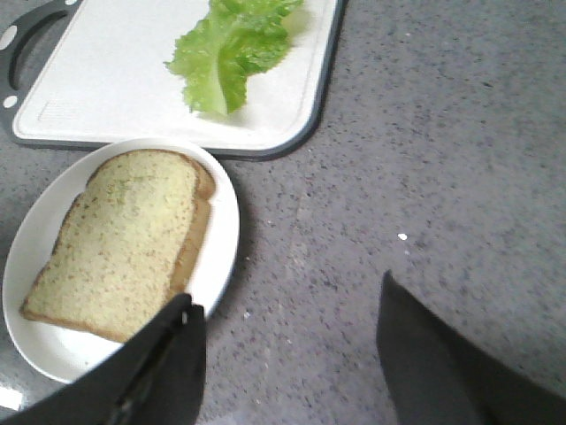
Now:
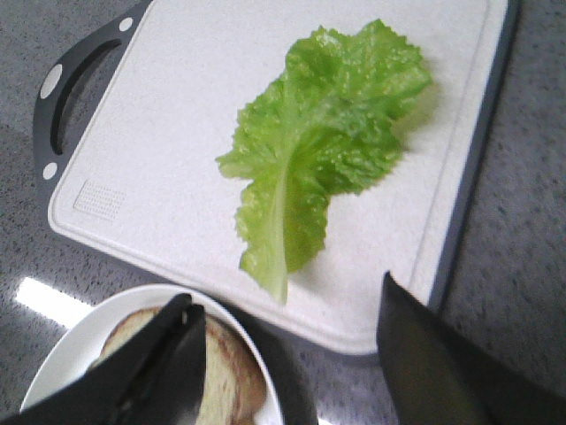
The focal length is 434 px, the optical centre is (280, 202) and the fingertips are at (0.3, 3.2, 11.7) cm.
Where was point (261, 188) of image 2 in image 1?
[199, 72]
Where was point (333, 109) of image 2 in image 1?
[245, 19]
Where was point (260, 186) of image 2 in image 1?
[198, 71]
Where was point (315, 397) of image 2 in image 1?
[248, 181]
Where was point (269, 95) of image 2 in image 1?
[198, 28]
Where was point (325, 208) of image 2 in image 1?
[244, 82]
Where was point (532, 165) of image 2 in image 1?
[362, 46]
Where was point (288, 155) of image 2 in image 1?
[217, 50]
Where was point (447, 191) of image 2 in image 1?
[317, 62]
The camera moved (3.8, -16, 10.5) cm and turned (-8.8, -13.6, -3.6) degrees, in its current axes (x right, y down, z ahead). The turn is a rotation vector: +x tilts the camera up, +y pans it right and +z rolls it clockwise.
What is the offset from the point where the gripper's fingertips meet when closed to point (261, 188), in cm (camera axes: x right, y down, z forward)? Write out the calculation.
Match in image 1: (199, 72)
Lens distortion: small
Without the rotation = (199, 72) rotated by (8.8, 13.6, 3.6) degrees = (312, -4)
Shift in y = -4 - 188 = -192 px
Pixels from centre = -4 - 202 = -206 px
Depth = (focal length × move down - pixels from centre × move ahead) / shift = (434 × (-16) - (-206) × 10.5) / (-192) = (-6944 - (-2163)) / (-192) = -4781 / (-192) = 24.9 cm
Right of the camera = (x - centre x) × depth / focal length = (261 - 280) × 24.9 / 434 = -1.1 cm
Down from the camera = (y - centre y) × depth / focal length = (188 - 202) × 24.9 / 434 = -0.8 cm
Offset = (right, down, depth) - fingertips = (-1.1, -0.8, 24.9) - (0.3, 3.2, 11.7) = (-1.4, -4.0, 13.2) cm
Between the fingers? no
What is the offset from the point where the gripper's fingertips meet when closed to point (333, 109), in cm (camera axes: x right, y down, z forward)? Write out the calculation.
Match in image 1: (245, 19)
Lens distortion: small
Without the rotation = (245, 19) rotated by (8.8, 13.6, 3.6) degrees = (365, -68)
Shift in y = -68 - 109 = -177 px
Pixels from centre = -68 - 202 = -270 px
Depth = (focal length × move down - pixels from centre × move ahead) / shift = (434 × (-16) - (-270) × 10.5) / (-177) = (-6944 - (-2835)) / (-177) = -4109 / (-177) = 23.2 cm
Right of the camera = (x - centre x) × depth / focal length = (333 - 280) × 23.2 / 434 = 2.8 cm
Down from the camera = (y - centre y) × depth / focal length = (109 - 202) × 23.2 / 434 = -5.0 cm
Offset = (right, down, depth) - fingertips = (2.8, -5.0, 23.2) - (0.3, 3.2, 11.7) = (2.5, -8.2, 11.5) cm
Between the fingers? no
